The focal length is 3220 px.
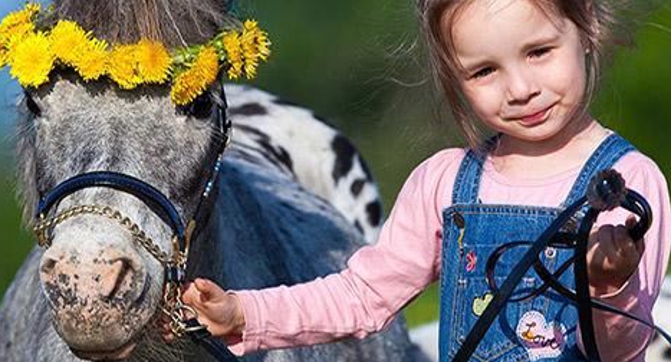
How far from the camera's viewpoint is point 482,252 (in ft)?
25.3

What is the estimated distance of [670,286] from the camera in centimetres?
1362

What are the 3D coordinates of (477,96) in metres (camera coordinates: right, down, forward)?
(0.34, -0.20, 7.68)

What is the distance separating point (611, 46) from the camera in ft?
26.3

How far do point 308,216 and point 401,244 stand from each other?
10.5 ft

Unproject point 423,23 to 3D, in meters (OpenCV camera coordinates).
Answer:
(0.22, -0.39, 7.96)

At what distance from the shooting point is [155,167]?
7492 millimetres

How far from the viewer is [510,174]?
7.90 metres

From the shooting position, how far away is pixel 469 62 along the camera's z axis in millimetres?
7661

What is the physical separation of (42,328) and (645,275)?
7.39ft

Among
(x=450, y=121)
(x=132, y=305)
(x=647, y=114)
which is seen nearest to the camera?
(x=132, y=305)

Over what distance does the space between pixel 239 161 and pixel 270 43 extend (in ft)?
10.3

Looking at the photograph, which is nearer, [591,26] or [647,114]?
[591,26]

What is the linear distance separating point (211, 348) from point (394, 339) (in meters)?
3.70

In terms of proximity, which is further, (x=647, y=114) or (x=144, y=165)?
(x=647, y=114)

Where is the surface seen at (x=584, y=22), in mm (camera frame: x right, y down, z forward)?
(600, -383, 7785)

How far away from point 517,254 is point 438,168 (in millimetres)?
706

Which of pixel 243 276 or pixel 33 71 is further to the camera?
pixel 243 276

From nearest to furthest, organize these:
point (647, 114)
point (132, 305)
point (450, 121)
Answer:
point (132, 305) < point (450, 121) < point (647, 114)

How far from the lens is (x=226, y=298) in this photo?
7.68m

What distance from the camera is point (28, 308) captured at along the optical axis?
10.3 meters

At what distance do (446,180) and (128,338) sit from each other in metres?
1.37

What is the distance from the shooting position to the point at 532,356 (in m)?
7.66
